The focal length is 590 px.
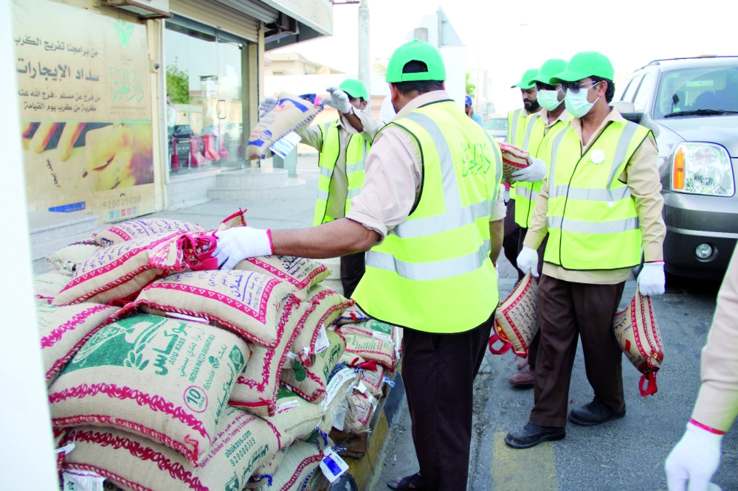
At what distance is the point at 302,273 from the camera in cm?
253

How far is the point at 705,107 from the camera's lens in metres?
5.53

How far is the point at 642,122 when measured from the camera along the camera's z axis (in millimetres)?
5699

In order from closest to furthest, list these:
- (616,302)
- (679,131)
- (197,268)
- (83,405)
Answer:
(83,405)
(197,268)
(616,302)
(679,131)

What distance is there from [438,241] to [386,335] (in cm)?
147

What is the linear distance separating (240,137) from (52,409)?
11.3 m

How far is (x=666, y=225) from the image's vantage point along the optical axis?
494cm

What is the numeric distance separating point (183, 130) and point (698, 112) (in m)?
7.99

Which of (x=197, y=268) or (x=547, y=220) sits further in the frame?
(x=547, y=220)

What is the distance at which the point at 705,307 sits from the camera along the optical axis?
204 inches

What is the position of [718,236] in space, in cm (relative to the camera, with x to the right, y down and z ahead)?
(278, -7, 467)

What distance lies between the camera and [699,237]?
4738 mm

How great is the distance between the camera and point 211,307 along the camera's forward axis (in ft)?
6.57

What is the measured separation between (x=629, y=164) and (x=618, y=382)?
1.24 m

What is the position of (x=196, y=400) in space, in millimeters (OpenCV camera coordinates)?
(-508, 458, 1733)

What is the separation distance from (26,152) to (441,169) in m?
5.93

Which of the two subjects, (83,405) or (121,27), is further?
(121,27)

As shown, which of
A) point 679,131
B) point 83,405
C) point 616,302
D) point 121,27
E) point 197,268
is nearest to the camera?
point 83,405

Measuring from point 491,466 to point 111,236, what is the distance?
87.4 inches

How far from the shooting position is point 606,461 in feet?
10.1

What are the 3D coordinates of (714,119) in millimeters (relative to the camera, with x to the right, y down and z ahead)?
(3038, -1112, 5164)

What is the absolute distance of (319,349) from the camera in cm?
250

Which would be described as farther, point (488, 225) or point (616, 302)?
point (616, 302)
